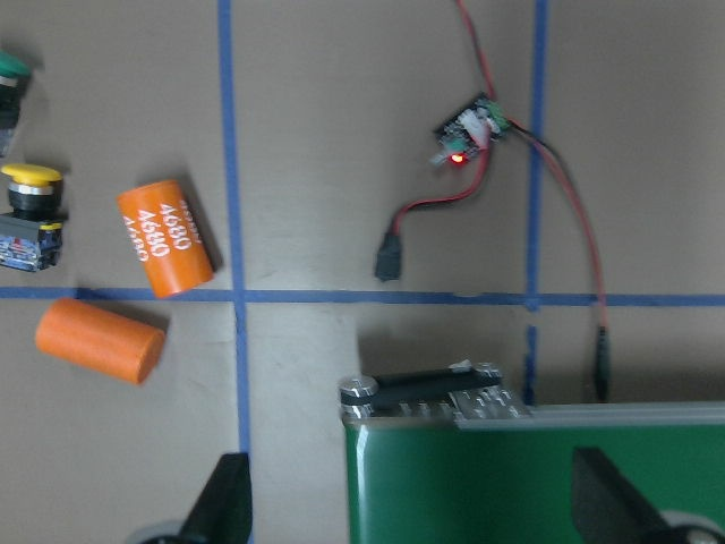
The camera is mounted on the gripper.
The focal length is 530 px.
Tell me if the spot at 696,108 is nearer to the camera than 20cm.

No.

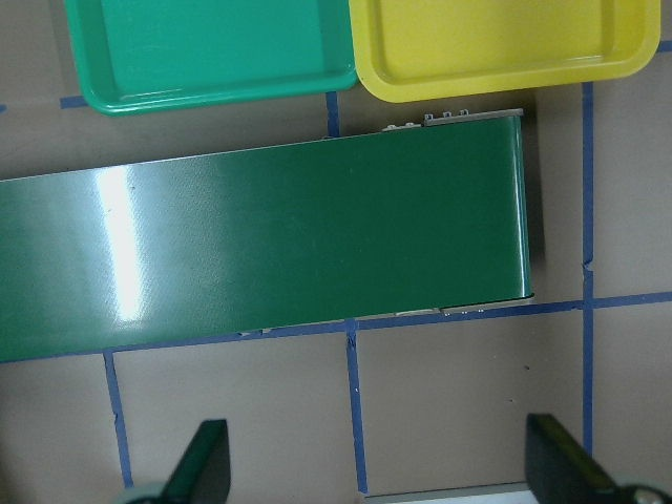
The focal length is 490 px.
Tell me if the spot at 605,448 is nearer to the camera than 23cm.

No.

